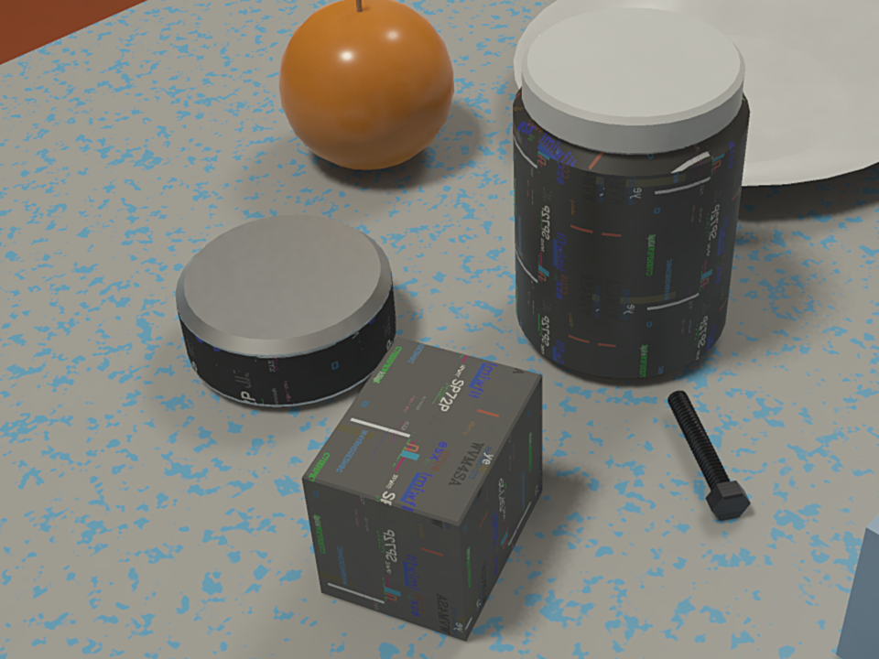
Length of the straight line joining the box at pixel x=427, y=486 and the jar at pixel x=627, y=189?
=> 12.7 centimetres
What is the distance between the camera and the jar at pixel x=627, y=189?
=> 46.8 centimetres
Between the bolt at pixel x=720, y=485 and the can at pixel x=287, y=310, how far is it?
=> 17.3 centimetres
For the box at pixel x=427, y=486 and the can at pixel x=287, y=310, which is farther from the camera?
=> The can
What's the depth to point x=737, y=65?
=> 47.6 centimetres
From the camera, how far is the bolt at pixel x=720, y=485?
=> 47.5 centimetres
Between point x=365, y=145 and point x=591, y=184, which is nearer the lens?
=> Point x=591, y=184
